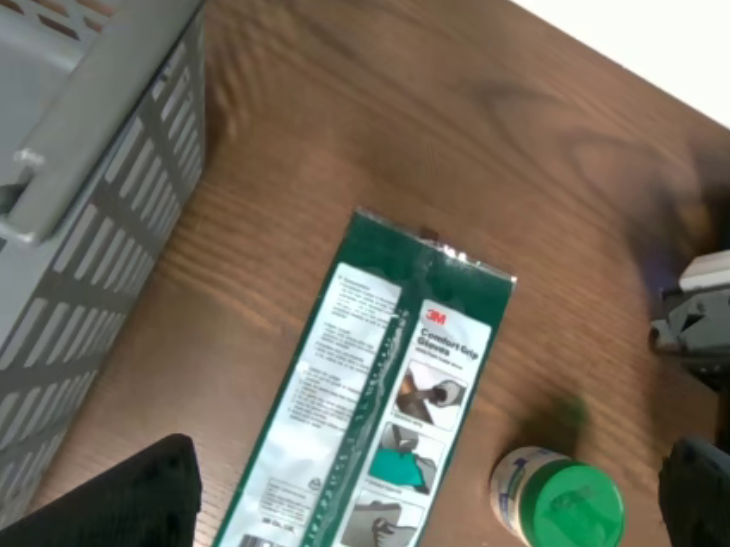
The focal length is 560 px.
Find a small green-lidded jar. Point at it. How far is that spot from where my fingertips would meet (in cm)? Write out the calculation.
Where the fingertips would meet: at (423, 465), depth ≈ 9.5 cm
Small green-lidded jar: at (562, 508), depth ≈ 35.8 cm
Forward = object depth - fingertip depth = 35.8 - 9.5 = 26.3 cm
Right of the fingertips ≈ 8.6 cm
Down from the fingertips ≈ 12.1 cm
Total distance = √(forward² + right² + down²) = √(26.3² + 8.6² + 12.1²) = 30.2 cm
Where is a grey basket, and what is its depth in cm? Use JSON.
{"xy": [31, 215], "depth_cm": 13.4}
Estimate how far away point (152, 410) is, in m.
0.381
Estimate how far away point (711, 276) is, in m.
0.327
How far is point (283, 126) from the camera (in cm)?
43.5
